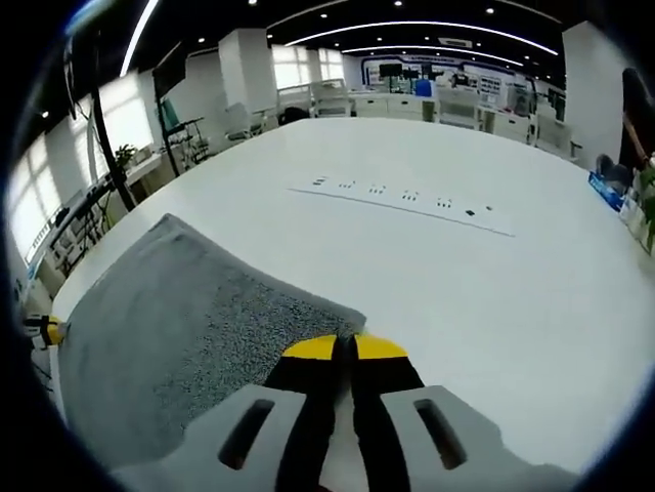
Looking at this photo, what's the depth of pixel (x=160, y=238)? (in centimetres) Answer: 23.6 cm
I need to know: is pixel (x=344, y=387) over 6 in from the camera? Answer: no
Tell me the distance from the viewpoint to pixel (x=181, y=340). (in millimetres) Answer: 116 mm
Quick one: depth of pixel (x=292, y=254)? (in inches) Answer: 7.5 in
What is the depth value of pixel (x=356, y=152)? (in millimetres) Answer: 394 mm
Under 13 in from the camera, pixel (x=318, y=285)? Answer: yes
